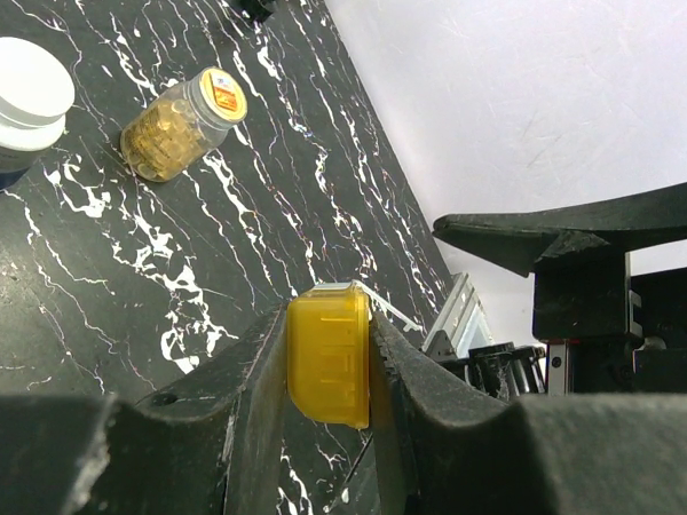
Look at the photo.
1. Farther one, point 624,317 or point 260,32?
Point 260,32
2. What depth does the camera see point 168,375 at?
12.2 in
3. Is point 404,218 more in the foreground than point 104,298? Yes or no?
No
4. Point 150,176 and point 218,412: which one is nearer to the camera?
Point 218,412
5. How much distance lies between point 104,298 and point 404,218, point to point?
19.3 in
